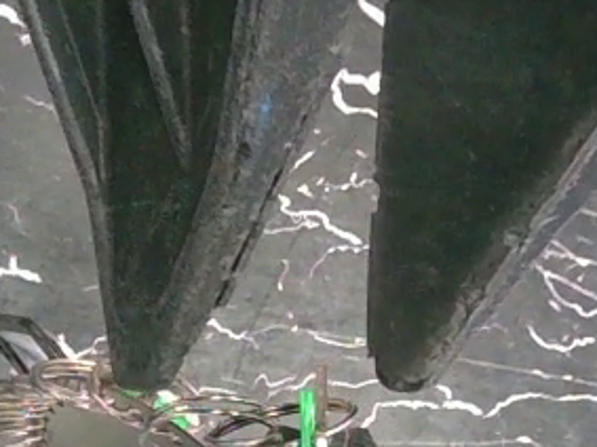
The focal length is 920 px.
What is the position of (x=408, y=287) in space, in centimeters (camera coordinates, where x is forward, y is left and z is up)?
(16.3, -2.0, -1.2)

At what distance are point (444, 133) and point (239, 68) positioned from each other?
0.062 metres

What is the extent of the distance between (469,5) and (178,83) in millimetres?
63

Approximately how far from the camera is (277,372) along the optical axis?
35.1 cm

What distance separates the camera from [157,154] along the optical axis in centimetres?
12.3

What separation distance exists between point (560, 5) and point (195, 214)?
6.8 centimetres

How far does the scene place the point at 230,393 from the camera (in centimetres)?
34.5

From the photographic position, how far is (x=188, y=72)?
0.387 feet

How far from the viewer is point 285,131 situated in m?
0.111

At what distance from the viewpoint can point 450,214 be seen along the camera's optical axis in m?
0.157

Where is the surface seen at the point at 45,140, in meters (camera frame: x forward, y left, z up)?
(0.346, 0.091, 0.029)

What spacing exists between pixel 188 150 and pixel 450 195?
56 millimetres

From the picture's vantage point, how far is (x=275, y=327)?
35.7 cm

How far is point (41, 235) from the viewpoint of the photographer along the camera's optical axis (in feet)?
1.089

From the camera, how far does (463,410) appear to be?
0.381 m

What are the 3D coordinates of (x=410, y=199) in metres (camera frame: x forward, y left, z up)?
(0.164, -0.020, 0.004)
